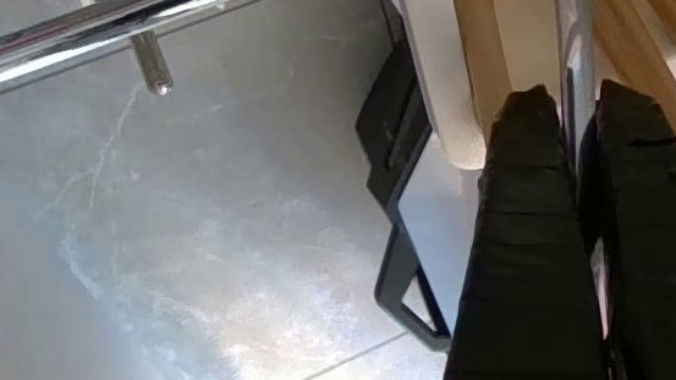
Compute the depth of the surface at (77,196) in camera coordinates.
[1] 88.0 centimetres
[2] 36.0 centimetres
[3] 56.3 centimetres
1
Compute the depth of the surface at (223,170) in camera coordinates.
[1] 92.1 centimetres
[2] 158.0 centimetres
1
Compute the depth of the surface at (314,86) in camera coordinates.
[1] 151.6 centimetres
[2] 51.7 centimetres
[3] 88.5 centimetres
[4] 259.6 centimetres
3
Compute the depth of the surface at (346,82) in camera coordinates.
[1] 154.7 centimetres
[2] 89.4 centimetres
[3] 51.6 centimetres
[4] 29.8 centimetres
2
